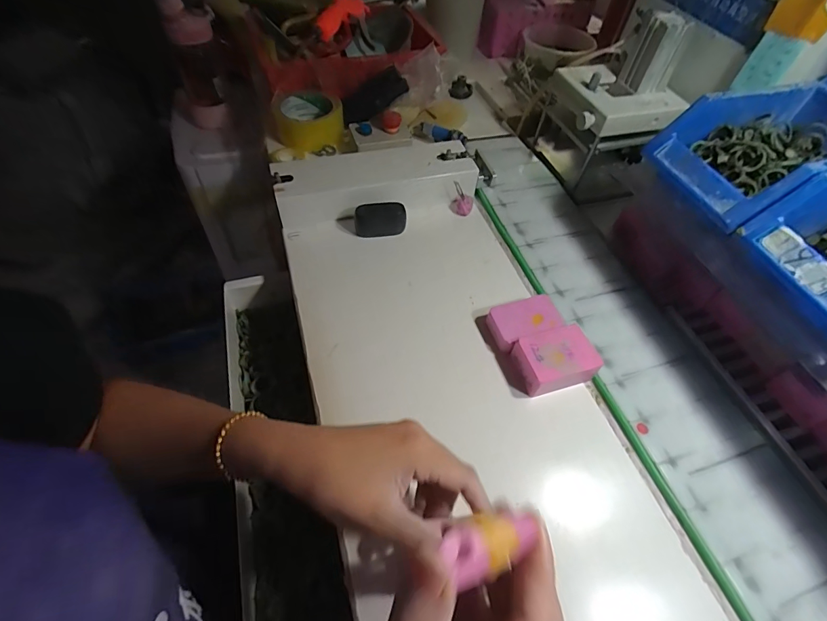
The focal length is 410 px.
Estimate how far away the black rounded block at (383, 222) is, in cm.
50.4
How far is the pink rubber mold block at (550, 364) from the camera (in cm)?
38.4
